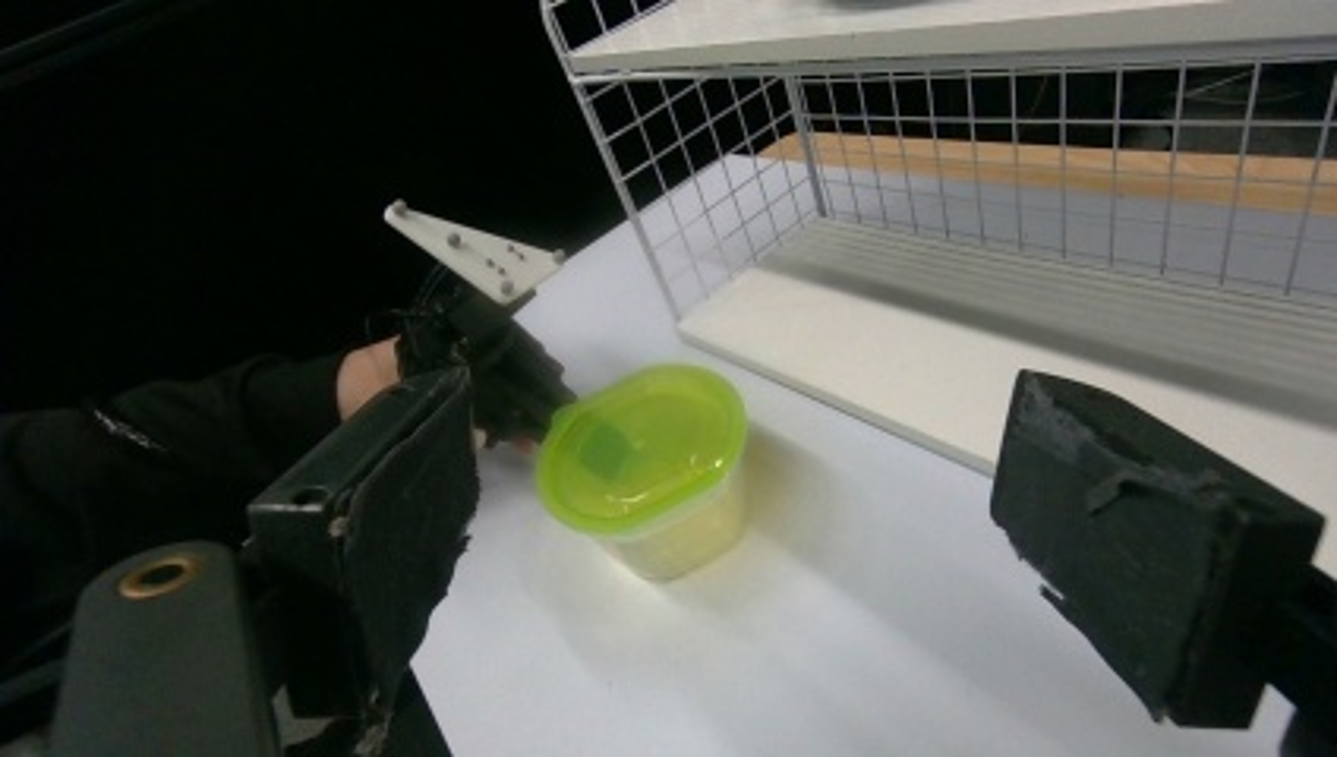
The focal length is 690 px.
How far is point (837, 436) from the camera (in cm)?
36.5
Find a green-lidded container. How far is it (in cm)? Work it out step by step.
Location: (648, 465)
Edges: (534, 473), (742, 473)
Span in the image = 742 − 534 = 208 px
Physical span ≈ 9.9 cm
Distance from the camera = focal length × physical span ÷ span in the image = 690 × 9.9 ÷ 208 = 32.8 cm
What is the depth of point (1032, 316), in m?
0.362
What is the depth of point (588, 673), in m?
0.307
